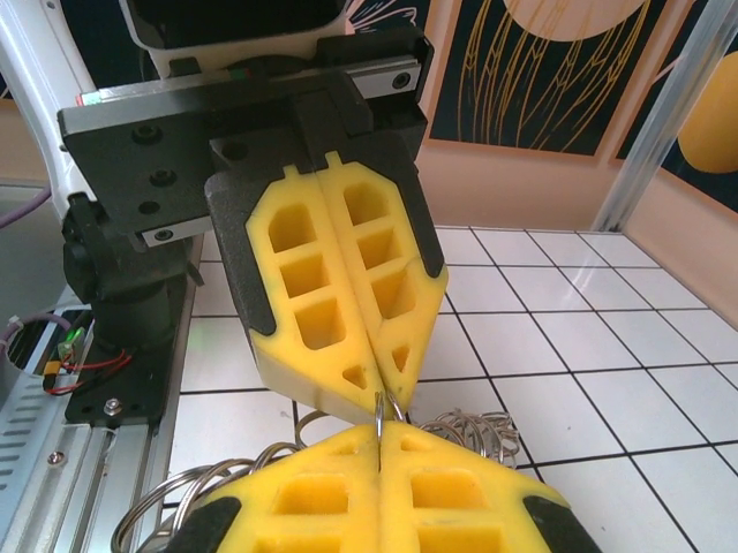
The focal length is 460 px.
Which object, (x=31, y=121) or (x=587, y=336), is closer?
(x=31, y=121)

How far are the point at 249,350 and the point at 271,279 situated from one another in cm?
36.1

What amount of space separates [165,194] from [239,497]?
89 millimetres

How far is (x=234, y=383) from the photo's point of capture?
412mm

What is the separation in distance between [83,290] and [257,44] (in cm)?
30.1

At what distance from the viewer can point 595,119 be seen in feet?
2.437

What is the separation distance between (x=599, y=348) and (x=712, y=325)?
0.211 meters

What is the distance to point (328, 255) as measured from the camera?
0.357ft

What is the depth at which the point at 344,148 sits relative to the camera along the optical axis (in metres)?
0.115

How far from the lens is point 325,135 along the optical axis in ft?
0.373

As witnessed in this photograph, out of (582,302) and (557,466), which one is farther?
(582,302)

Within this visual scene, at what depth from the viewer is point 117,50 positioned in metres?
0.541

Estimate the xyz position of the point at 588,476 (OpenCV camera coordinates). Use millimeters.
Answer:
(192, 170, 393)

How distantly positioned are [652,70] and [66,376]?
2.876ft

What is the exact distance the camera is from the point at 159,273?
362mm

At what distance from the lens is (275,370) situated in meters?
0.106

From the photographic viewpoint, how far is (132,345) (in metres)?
0.400

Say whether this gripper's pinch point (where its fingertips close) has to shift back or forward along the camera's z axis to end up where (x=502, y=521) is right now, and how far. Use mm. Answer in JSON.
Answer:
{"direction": "back", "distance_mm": 35}

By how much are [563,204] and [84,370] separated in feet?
2.550

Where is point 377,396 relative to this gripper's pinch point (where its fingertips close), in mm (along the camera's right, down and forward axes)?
(0, -8, 13)

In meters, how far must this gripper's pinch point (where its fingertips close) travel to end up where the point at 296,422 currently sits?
0.312

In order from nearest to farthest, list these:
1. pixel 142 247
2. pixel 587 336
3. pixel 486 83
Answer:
pixel 142 247 < pixel 587 336 < pixel 486 83

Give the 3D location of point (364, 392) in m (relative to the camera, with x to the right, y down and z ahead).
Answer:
(-0.001, 0.026, 0.106)

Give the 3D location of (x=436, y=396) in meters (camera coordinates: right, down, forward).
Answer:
(0.065, 0.111, 0.438)

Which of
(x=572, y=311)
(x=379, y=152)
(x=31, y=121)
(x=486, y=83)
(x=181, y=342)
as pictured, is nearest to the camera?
(x=379, y=152)

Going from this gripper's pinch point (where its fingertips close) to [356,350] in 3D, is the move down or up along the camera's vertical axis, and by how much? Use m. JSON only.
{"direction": "up", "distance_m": 0.018}

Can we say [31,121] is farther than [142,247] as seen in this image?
Yes
